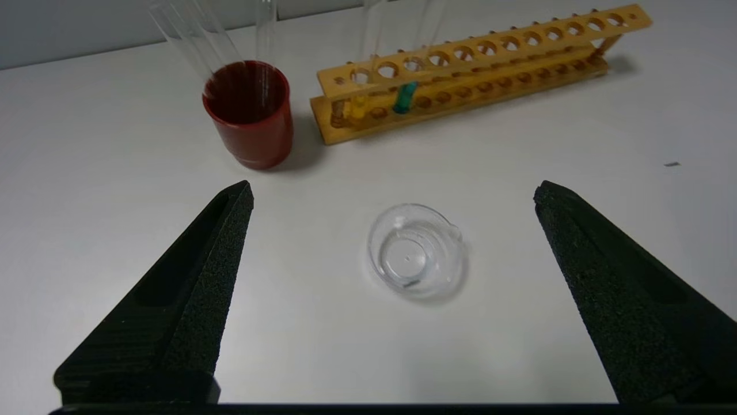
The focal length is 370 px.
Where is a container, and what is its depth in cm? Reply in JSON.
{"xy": [416, 258], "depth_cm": 39.2}
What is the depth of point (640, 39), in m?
0.564
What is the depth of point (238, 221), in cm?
11.1
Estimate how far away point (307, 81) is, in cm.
48.1
